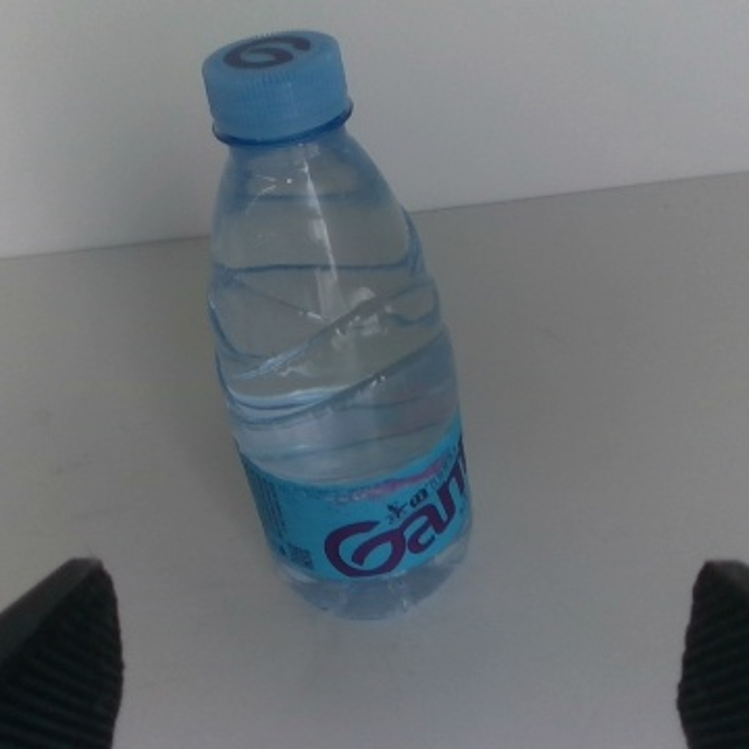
How far laterally do the gripper fingers have to travel to be aligned with the bottle @ column 338, row 354? (in centimeters) Format: JSON Positive means right.
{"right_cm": -1.0}
how far forward must the claw go to be level with the bottle @ column 338, row 354
(in centimeters) Format: JSON
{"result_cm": 12.8}
